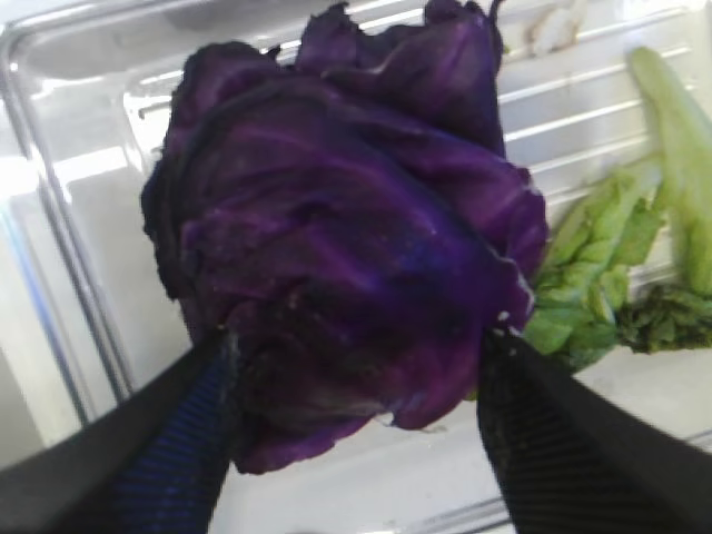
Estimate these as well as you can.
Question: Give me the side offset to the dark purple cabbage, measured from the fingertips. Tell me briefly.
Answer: Maybe 0.4 centimetres to the left.

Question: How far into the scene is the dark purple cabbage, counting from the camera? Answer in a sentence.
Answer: It's roughly 12.8 centimetres from the lens.

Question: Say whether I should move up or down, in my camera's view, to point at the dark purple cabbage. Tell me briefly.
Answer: Up, in the image.

